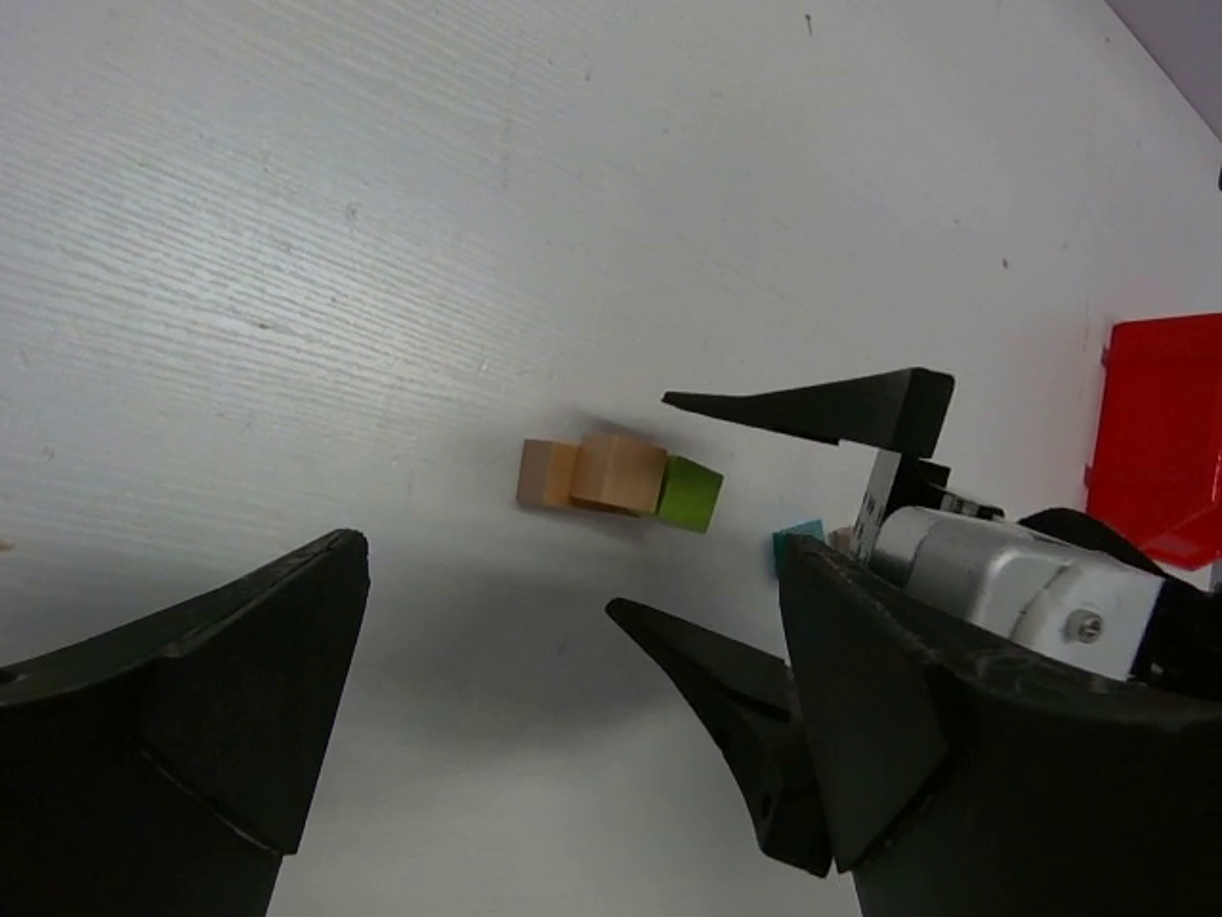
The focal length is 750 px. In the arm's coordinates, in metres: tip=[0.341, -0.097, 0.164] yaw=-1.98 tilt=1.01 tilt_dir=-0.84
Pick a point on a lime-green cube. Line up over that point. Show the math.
Lime-green cube: at (690, 486)
Spot straight below the gripper: (356, 508)
Error right in the picture ≈ 0.112 m
Error up in the picture ≈ 0.007 m
Picture right, in the arm's axes = (cos(yaw), sin(yaw)) = (cos(-1.98), sin(-1.98)) = (-0.398, -0.917)
Picture up, in the arm's axes = (-sin(yaw), cos(yaw)) = (0.917, -0.398)
Move = error right × picture right + error up × picture up = 0.112 × (-0.398, -0.917) + 0.007 × (0.917, -0.398) = (-0.038, -0.105) m
Goal = tip + move = (0.341, -0.097) + (-0.038, -0.105) = (0.303, -0.202) m
Distance to move = √((-0.038)² + (-0.105)²) = 0.112 m
Lined up before the move (within 0.02 m)? 0.112 ≥ 0.02, so no
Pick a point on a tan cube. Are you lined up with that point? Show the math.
Tan cube: at (621, 469)
Spot straight below the gripper: (356, 508)
Error right in the picture ≈ 0.081 m
Error up in the picture ≈ 0.014 m
Picture right, in the arm's axes = (cos(yaw), sin(yaw)) = (cos(-1.98), sin(-1.98)) = (-0.398, -0.917)
Picture up, in the arm's axes = (-sin(yaw), cos(yaw)) = (0.917, -0.398)
Move = error right × picture right + error up × picture up = 0.081 × (-0.398, -0.917) + 0.014 × (0.917, -0.398) = (-0.019, -0.080) m
Goal = tip + move = (0.341, -0.097) + (-0.019, -0.080) = (0.322, -0.177) m
Distance to move = √((-0.019)² + (-0.080)²) = 0.082 m
Lined up (within 0.02 m)? 0.082 ≥ 0.02, so no
